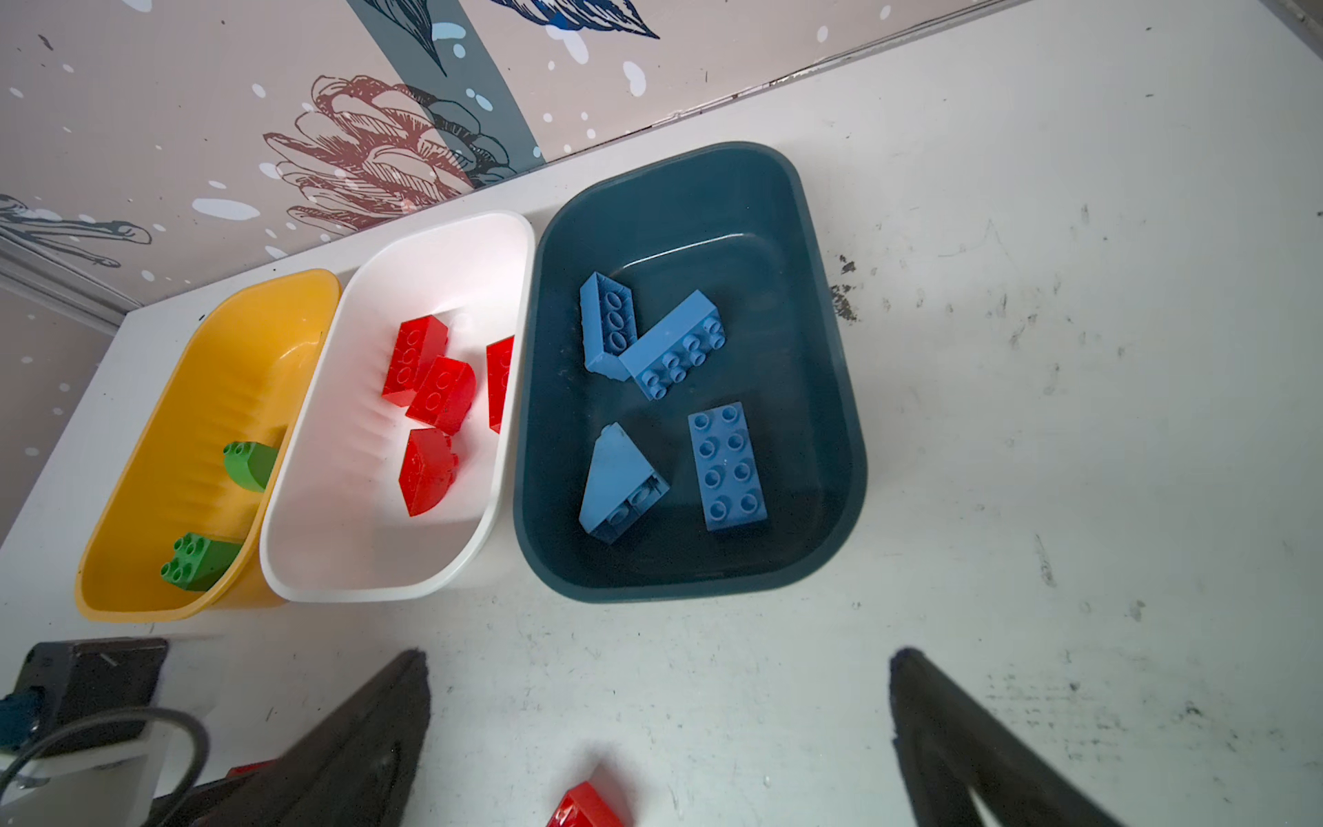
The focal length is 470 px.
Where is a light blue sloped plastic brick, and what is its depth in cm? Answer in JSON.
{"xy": [672, 349], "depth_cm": 27.9}
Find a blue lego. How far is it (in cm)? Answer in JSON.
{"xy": [719, 429], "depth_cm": 25.9}
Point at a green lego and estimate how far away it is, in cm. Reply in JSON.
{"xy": [204, 555], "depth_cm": 31.7}
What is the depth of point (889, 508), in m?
0.238
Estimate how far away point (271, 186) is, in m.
0.498
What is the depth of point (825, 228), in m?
0.318
